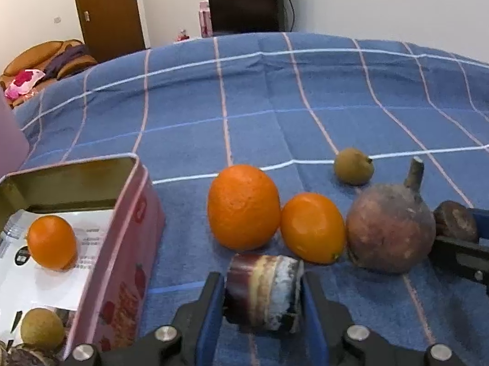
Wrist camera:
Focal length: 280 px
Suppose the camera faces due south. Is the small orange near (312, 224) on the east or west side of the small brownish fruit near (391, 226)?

East.

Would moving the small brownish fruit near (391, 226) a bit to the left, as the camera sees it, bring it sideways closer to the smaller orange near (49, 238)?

Yes.

